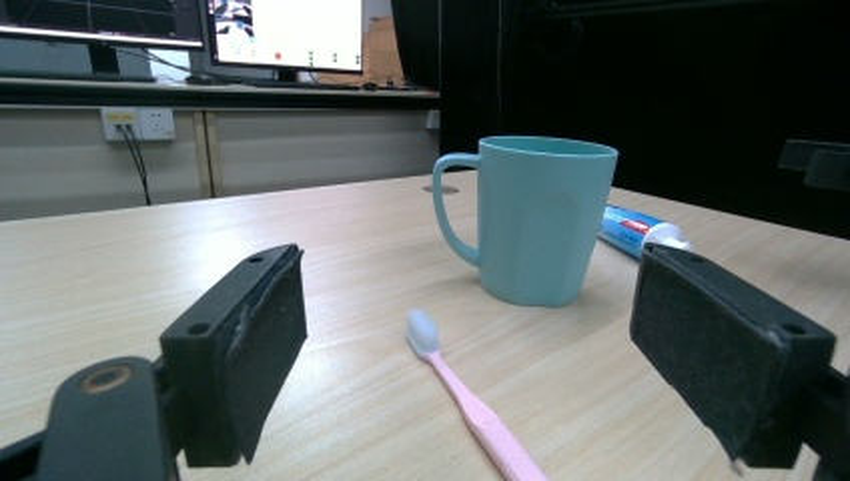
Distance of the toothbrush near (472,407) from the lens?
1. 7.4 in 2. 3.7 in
1. 7.4 in
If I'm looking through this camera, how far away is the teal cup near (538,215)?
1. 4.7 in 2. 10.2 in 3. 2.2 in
2. 10.2 in
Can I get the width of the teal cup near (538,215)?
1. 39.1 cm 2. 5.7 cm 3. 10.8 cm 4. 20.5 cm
3. 10.8 cm
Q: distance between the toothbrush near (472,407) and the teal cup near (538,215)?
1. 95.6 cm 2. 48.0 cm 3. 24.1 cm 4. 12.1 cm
4. 12.1 cm
